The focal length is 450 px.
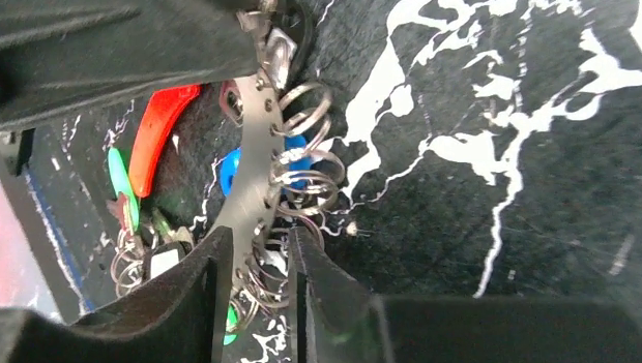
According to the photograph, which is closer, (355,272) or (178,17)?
(178,17)

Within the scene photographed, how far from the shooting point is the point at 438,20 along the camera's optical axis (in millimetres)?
118

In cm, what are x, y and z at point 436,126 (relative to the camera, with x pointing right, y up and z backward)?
(3.1, 1.5, -12.3)

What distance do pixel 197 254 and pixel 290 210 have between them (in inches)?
1.96

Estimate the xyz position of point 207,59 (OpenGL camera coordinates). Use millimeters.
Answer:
(-32, 35, -125)

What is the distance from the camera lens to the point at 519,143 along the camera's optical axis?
11.1 cm

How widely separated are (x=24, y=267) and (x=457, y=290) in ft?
1.285

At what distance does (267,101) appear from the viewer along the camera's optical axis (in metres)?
0.151

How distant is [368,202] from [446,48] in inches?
1.95

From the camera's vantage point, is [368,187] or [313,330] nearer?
[313,330]

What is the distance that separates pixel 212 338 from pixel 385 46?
0.303ft

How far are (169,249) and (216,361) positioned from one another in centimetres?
9.5

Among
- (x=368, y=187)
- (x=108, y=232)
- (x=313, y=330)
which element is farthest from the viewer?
(x=108, y=232)

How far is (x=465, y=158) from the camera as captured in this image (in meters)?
0.120

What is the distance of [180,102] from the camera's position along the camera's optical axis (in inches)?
7.26

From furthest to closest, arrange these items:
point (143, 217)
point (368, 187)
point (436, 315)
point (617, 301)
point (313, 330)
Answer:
point (143, 217) > point (368, 187) > point (617, 301) > point (313, 330) > point (436, 315)

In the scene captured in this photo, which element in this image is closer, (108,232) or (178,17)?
(178,17)

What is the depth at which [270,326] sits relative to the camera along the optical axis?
0.178 m

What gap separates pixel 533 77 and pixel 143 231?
192 mm

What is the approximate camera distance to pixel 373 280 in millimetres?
144

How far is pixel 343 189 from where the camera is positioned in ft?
0.477

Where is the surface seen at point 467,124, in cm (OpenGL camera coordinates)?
(3.7, 1.4, -11.8)

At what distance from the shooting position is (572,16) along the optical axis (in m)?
0.101
